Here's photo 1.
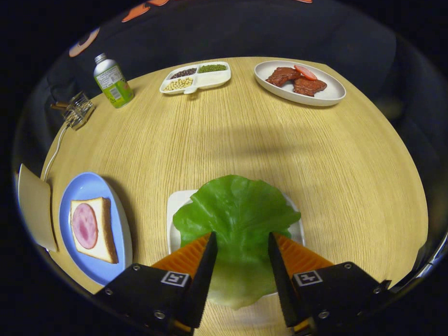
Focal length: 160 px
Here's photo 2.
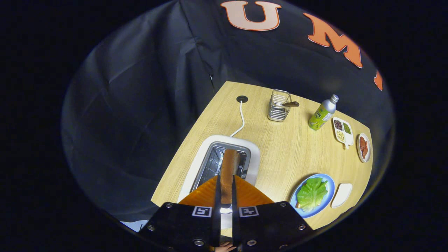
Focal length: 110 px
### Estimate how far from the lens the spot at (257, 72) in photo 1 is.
10.6 inches.

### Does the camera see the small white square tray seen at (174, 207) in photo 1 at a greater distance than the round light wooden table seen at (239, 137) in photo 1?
No

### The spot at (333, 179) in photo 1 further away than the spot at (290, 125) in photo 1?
No

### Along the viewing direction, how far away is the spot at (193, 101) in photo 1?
The depth is 10.8 inches.

